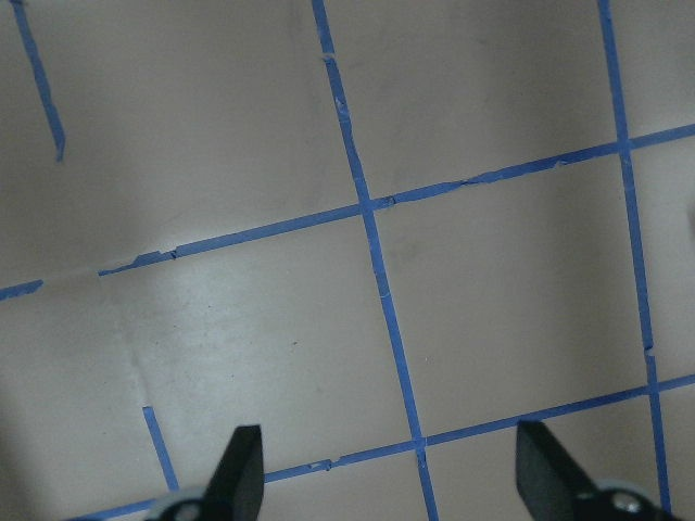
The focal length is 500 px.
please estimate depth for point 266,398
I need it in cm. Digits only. 47.8
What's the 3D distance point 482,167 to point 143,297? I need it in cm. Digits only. 32.4
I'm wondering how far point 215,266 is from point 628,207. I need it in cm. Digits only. 37.5
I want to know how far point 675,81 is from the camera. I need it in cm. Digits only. 43.4
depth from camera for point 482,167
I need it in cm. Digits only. 44.3
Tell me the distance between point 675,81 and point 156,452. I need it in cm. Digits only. 58.0
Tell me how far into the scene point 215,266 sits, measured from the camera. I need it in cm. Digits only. 45.1
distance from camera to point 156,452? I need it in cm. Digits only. 48.4
